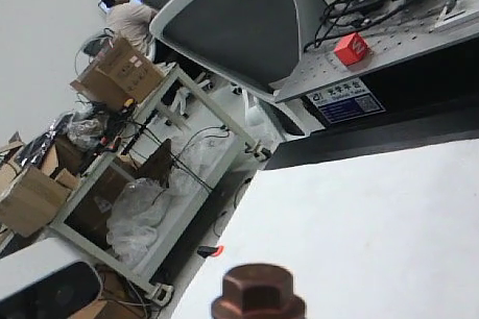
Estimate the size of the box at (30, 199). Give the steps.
Real span ≈ 20.5 cm
Edges: (11, 227), (48, 176)
Span in the image = √((48 - 11)² + (227 - 176)²) = 63 px
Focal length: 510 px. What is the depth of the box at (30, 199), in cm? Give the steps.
Distance from the camera = focal length · real span / span in the image = 510 · 20.5 / 63 = 166.0 cm
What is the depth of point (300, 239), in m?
0.63
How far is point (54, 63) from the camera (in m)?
2.99
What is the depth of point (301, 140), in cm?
80.7
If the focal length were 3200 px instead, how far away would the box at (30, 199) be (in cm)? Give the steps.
Distance from the camera = focal length · real span / span in the image = 3200 · 20.5 / 63 = 1041.3 cm
